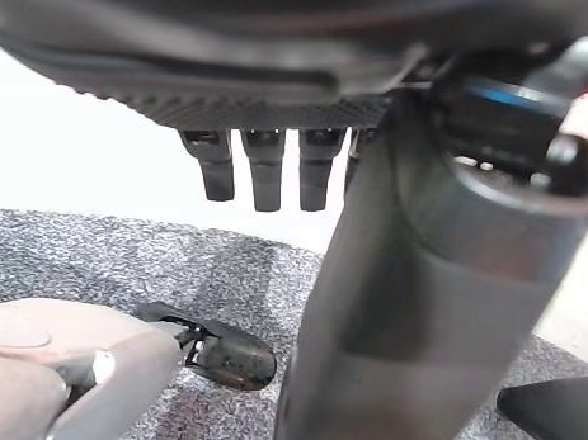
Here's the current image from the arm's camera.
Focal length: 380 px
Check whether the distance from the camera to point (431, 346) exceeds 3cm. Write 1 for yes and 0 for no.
1
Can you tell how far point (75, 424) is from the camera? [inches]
6.9in.
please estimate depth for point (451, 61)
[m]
0.054m.
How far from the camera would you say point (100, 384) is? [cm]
19.7cm.
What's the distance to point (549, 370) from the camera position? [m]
0.566m.
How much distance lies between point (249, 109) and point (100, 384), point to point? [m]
0.181m.
